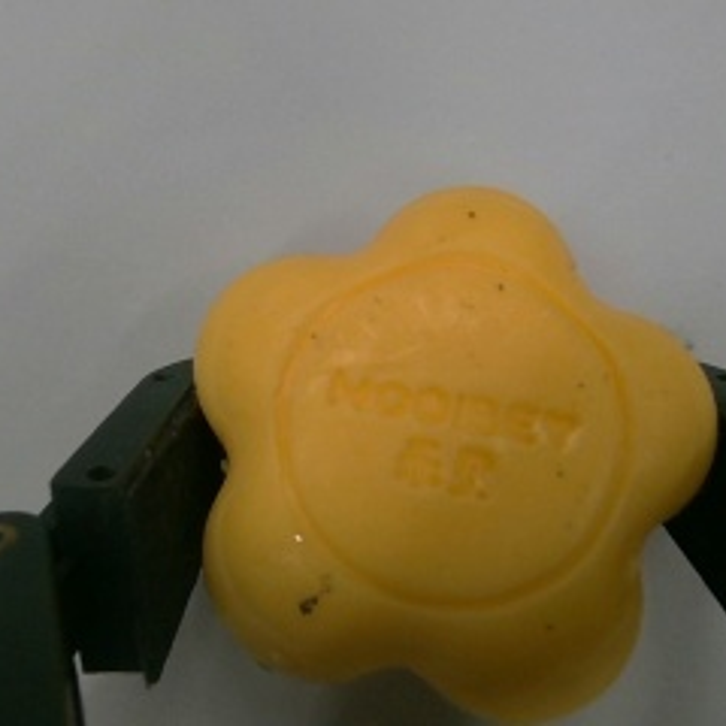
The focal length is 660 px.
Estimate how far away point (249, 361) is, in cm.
6.7
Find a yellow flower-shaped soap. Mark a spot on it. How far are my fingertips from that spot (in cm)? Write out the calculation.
Where the fingertips would meet: at (422, 406), depth ≈ 11.4 cm
Yellow flower-shaped soap: at (467, 418), depth ≈ 6.2 cm
Ahead = object depth − fingertip depth = 6.2 − 11.4 = -5.2 cm
Right of the fingertips ≈ 0.0 cm
Down from the fingertips ≈ -0.2 cm
Total distance = √(ahead² + right² + down²) = √((-5.2)² + 0.0² + (-0.2)²) = 5.2 cm
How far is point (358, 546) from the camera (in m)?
0.062
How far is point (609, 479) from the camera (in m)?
0.063
